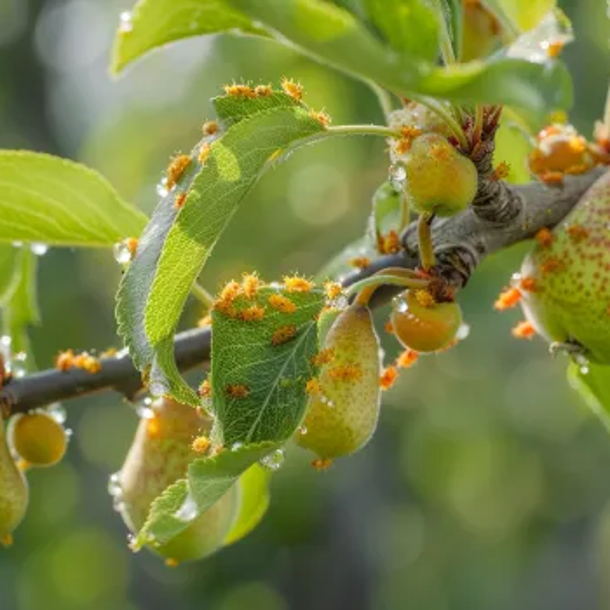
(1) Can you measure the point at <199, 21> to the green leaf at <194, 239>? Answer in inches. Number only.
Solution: 2.0
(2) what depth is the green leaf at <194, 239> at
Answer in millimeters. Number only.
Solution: 375
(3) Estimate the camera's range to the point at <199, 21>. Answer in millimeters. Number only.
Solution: 401
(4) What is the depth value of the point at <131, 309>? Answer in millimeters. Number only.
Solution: 383
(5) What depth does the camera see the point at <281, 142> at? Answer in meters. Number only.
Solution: 0.382
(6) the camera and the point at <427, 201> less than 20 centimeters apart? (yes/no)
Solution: no
